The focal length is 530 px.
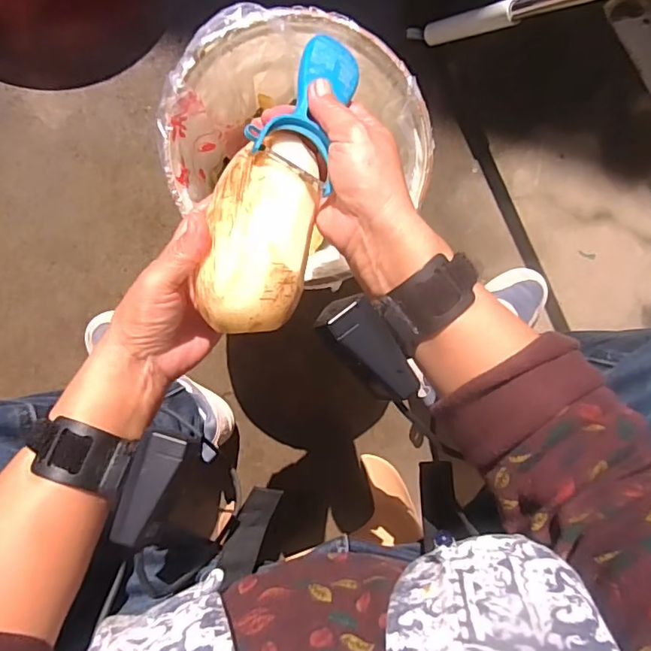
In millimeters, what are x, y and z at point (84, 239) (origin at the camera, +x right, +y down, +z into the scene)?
(-335, -120, 734)

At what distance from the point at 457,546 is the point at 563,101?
0.69 metres

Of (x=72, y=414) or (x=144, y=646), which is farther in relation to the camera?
(x=72, y=414)

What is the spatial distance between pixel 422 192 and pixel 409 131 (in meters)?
0.06

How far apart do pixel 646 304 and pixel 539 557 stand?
699mm

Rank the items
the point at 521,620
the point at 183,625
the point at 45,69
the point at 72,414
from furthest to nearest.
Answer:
the point at 45,69 > the point at 72,414 > the point at 183,625 > the point at 521,620

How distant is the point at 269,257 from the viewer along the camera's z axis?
0.32m

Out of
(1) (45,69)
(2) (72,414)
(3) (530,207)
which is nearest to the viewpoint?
(2) (72,414)

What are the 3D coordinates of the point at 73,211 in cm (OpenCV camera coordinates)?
(-34.6, -15.6, 72.5)

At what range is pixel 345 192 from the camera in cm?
32.3

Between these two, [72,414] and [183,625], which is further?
[72,414]

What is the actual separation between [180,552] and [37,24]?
68.2 cm

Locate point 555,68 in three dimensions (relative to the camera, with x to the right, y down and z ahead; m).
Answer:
(0.322, -0.360, 0.740)

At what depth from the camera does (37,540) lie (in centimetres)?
30.0

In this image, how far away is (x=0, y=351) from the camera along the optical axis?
28.73 inches

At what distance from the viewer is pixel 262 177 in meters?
0.33

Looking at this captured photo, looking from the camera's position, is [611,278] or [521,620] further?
[611,278]

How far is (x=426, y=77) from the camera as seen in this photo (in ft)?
2.45

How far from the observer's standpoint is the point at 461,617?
24.2cm

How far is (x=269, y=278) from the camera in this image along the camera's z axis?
317 mm

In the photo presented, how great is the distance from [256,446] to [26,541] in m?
0.51

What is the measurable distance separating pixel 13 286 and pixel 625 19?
932 millimetres

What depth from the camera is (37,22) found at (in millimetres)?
686
